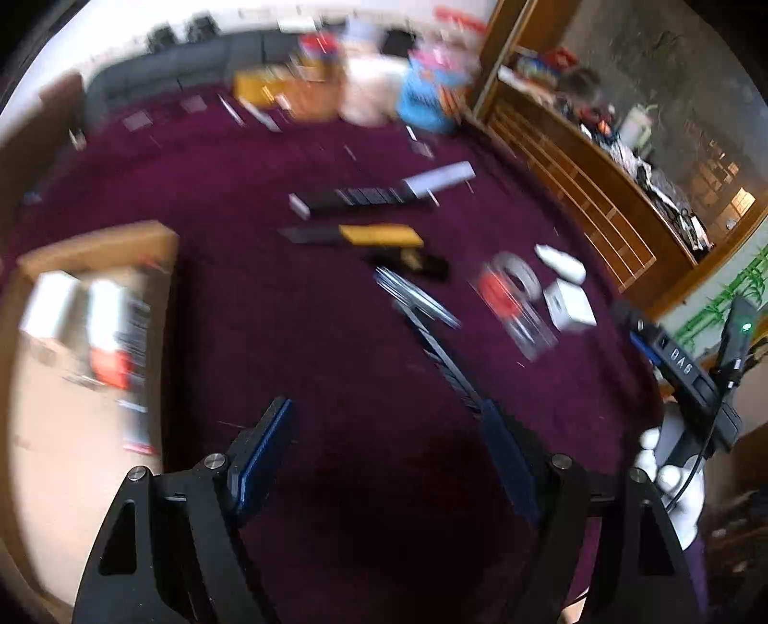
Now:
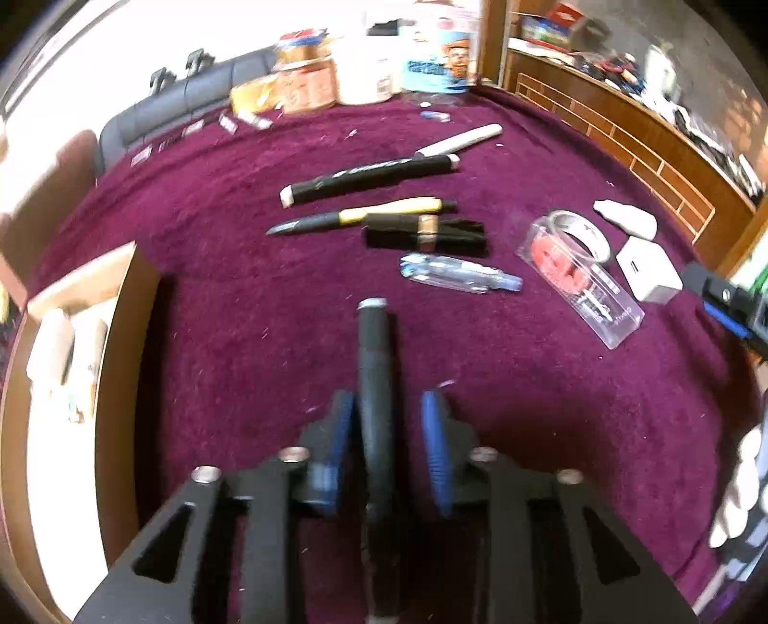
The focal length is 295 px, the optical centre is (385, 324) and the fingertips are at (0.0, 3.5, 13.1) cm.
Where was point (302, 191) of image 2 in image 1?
[312, 206]
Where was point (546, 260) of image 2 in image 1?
[489, 292]
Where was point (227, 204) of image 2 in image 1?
[239, 199]
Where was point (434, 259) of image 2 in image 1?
[407, 281]
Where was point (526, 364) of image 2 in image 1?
[462, 369]
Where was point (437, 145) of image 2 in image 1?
[419, 176]
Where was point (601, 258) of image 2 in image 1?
[531, 295]
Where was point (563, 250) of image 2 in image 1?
[502, 286]
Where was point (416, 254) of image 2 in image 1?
[395, 274]
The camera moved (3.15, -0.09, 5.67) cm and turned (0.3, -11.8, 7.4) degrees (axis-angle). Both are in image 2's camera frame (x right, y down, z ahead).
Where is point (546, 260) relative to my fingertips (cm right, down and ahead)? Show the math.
Same point in image 1: (489, 292)
Lens distortion: too large to triangulate
Depth: about 15.9 cm
Right of the camera: about 9.9 cm
Down from the camera: about -3.9 cm
Offset = (right, down, depth) - fingertips = (9.9, -3.9, 15.9) - (0.0, 3.5, 13.1) = (9.9, -7.4, 2.8) cm
Would the fingertips close on that exact spot? no
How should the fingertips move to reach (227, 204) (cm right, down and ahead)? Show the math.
Same point in image 1: (239, 199)
Lens distortion: large, but it mostly cancels out here
Corrected for the turn = (239, 199) rotated by (-0.3, 11.8, -7.4) degrees = (295, 225)
Parallax in x = 295 - 227 = 68 px
Pixels from centre = 295 - 385 = -90 px
Depth = (focal length * move right - pixels from centre * move ahead) / parallax = (295 * 3.15 - (-90) * 5.67) / 68 = (929.25 - (-510.3)) / 68 = 1439.55 / 68 = 21.2 cm
Right of the camera: about -13.5 cm
Down from the camera: about -10.3 cm
Offset = (right, down, depth) - fingertips = (-13.5, -10.3, 21.2) - (0.0, 3.5, 13.1) = (-13.5, -13.8, 8.1) cm
Would the fingertips close on that exact spot? no
